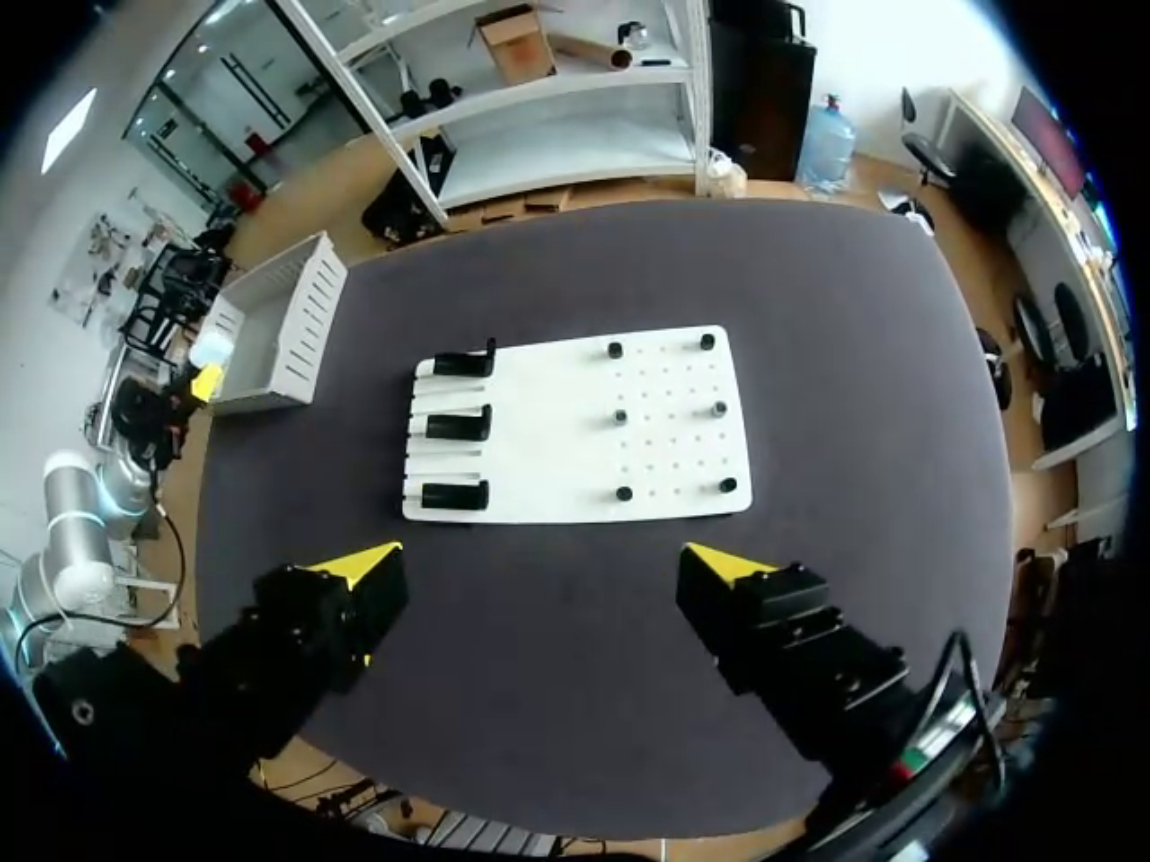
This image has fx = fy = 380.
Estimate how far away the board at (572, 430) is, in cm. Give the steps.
True size ≈ 15.9 cm
Edge pixels: (565, 339), (579, 522)
Size in the image = sqrt((579 - 565)^2 + (522 - 339)^2) = 184 px
Depth = focal length * true size / size in the image = 380 * 15.9 / 184 = 32.8 cm
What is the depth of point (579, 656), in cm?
25.9
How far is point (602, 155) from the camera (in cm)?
126.1
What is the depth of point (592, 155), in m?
1.274
